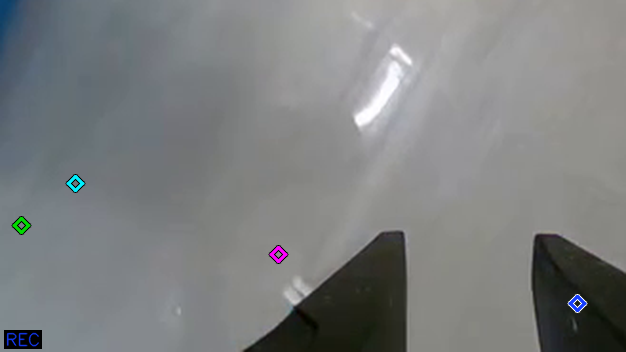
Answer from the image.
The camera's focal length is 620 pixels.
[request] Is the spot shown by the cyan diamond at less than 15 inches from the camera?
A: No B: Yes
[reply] B
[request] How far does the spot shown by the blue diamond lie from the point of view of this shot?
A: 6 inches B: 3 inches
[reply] B
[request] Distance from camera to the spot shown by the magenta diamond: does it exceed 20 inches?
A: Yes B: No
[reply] B
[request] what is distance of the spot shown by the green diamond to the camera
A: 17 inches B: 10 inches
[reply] B
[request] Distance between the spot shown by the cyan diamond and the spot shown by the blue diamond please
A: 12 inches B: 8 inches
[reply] B
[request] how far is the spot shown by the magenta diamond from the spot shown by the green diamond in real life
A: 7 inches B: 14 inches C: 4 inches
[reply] C
